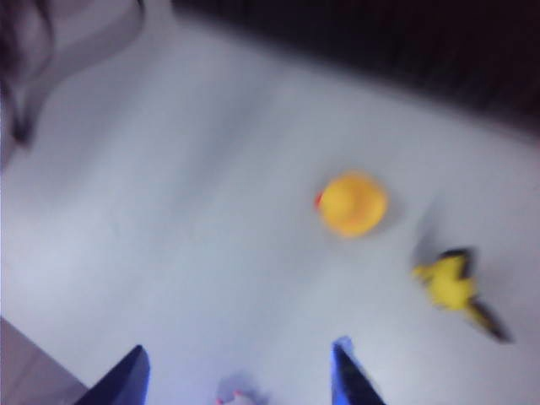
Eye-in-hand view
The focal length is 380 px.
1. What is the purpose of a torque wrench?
A torque wrench is used to tighten a fastener to a specified torque.
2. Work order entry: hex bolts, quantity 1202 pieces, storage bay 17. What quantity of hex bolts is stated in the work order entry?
The stated quantity is 1202 pieces.
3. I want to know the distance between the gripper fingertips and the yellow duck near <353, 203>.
196 millimetres.
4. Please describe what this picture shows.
The picture is a blurry view of a pale surface holding a round yellow-orange object and a yellow and black object, with dark blue tips and a small pinkish item at the lower edge and dark shapes along the top.
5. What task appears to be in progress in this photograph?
Possibly picking up small toys
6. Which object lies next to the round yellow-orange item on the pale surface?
The yellow and black object
